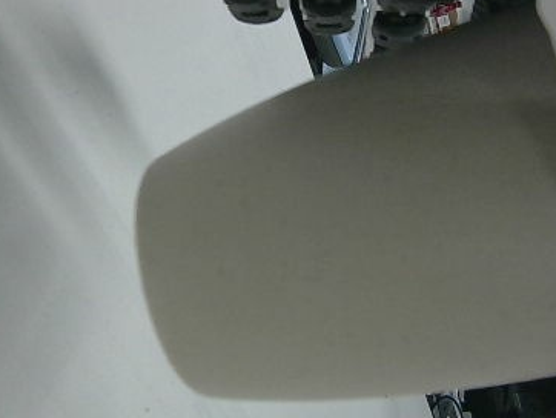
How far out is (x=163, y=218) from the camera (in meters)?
0.137

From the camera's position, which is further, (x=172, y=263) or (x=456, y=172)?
(x=172, y=263)

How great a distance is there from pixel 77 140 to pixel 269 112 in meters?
0.170

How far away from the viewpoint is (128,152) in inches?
12.61

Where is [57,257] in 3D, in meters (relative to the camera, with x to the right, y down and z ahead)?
(-0.079, 0.017, 0.262)

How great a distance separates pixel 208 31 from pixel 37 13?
17.0 centimetres

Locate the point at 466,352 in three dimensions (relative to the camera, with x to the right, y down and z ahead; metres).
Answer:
(0.031, 0.024, 0.117)

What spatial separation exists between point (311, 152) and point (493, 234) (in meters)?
0.034

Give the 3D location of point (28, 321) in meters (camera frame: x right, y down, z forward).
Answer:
(-0.082, 0.037, 0.243)

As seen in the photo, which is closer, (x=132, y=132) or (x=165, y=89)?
(x=132, y=132)

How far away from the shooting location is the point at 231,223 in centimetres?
12.8

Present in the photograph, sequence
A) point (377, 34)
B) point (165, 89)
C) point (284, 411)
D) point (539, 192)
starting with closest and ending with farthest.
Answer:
1. point (539, 192)
2. point (377, 34)
3. point (165, 89)
4. point (284, 411)

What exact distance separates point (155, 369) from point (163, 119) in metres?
0.122

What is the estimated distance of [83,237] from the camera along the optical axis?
27.9 centimetres

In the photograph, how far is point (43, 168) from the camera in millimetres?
262

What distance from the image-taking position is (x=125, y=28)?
1.105 feet

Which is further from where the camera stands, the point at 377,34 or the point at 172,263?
the point at 377,34

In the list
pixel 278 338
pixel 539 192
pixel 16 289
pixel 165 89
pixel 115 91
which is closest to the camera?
pixel 539 192

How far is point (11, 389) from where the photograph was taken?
0.757 ft

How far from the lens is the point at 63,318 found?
26.1cm

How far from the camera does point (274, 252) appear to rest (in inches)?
4.85

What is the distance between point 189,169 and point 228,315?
0.096 ft
